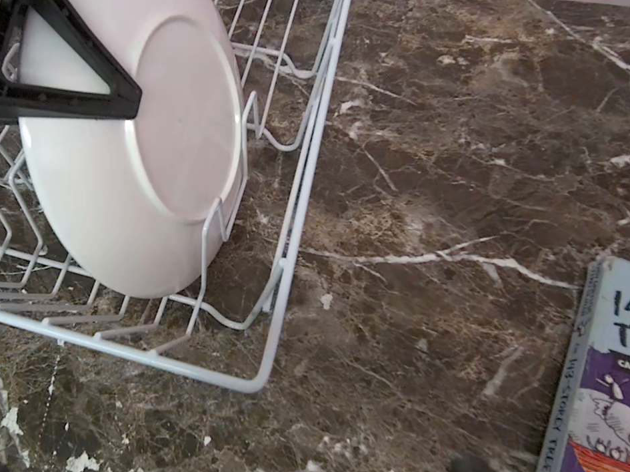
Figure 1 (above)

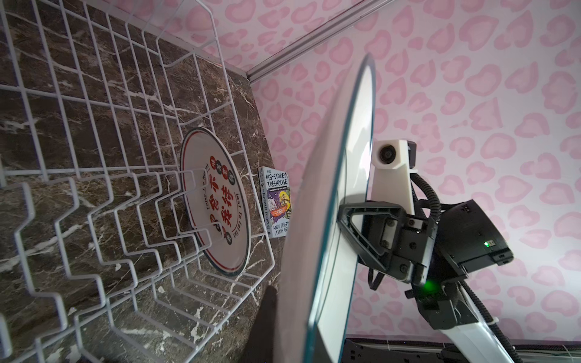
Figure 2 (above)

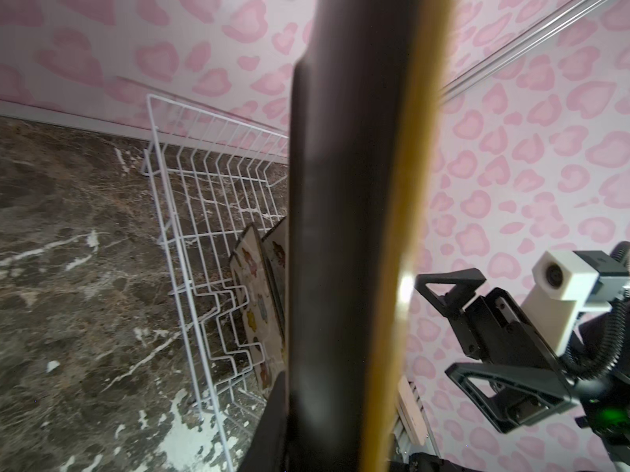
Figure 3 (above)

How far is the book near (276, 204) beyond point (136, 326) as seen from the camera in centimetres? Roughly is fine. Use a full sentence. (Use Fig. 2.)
Subtracting the depth of point (136, 326) from that of the book near (276, 204) gives 35 centimeters.
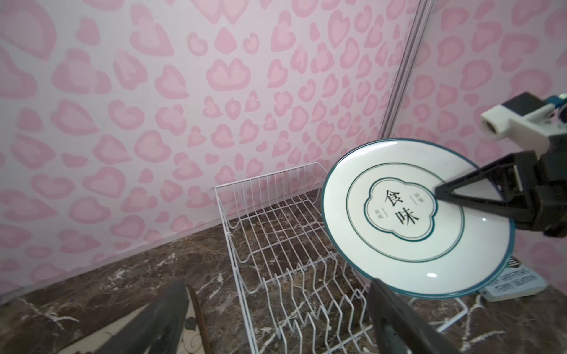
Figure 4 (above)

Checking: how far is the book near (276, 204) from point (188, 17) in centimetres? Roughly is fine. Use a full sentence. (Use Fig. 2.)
The straight-line distance between the book near (276, 204) and point (188, 17) is 47 centimeters.
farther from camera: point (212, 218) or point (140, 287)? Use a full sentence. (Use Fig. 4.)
Checking point (212, 218) against point (140, 287), the farther from the camera turns out to be point (212, 218).
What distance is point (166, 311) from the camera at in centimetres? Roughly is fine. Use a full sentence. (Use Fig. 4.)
The distance from the camera to point (166, 311) comes out to 8 centimeters.
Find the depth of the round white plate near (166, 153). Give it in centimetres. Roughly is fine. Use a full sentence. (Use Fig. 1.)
The depth of the round white plate near (166, 153) is 24 centimeters.
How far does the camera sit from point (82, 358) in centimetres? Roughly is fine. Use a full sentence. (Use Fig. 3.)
The estimated depth of point (82, 358) from the camera is 30 centimeters.
